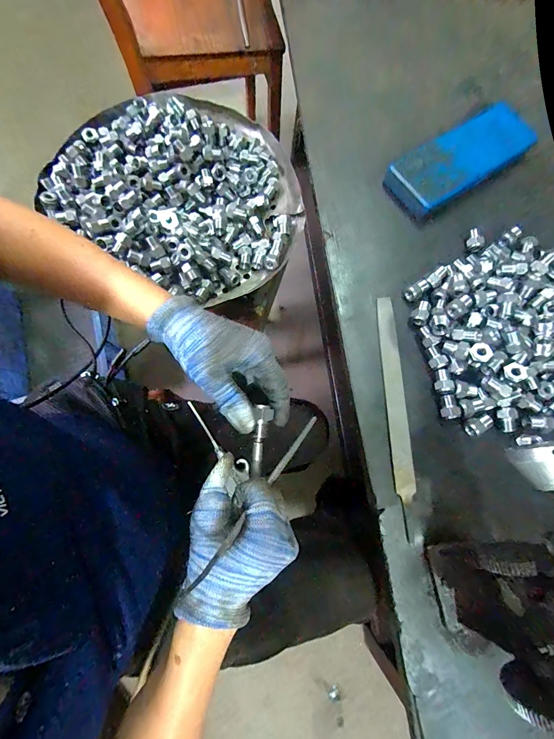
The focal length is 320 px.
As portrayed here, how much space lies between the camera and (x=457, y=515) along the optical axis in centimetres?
37.2

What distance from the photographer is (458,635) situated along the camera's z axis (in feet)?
1.129

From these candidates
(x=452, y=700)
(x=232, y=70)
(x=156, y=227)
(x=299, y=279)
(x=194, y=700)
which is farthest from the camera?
(x=299, y=279)

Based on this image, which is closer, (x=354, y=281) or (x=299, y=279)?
(x=354, y=281)

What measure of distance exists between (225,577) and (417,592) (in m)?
0.249

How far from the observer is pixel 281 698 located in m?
0.826

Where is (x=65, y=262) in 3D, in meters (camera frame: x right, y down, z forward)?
(-0.174, -0.088, 0.266)

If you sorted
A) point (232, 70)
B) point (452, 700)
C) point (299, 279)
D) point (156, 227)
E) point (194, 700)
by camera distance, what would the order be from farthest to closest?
point (299, 279) > point (232, 70) > point (156, 227) > point (452, 700) > point (194, 700)

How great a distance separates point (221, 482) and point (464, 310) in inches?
14.36

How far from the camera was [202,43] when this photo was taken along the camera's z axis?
757 millimetres

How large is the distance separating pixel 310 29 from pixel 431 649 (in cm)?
103.1

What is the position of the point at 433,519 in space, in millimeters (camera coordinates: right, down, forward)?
(181, 174, 375)

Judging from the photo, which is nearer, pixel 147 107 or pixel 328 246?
pixel 328 246

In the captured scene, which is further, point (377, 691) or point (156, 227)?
point (377, 691)

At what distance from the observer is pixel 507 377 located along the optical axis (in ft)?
1.280

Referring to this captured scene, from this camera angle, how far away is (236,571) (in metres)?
0.233

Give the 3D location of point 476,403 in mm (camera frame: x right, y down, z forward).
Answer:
(248, 42, 402)

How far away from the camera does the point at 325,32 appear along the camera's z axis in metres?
0.648

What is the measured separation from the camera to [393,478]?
0.384 meters

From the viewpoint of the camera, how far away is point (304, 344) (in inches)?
40.21

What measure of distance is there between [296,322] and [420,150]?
0.617 metres

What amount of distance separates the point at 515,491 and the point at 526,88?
2.293ft

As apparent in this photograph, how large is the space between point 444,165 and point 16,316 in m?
1.057
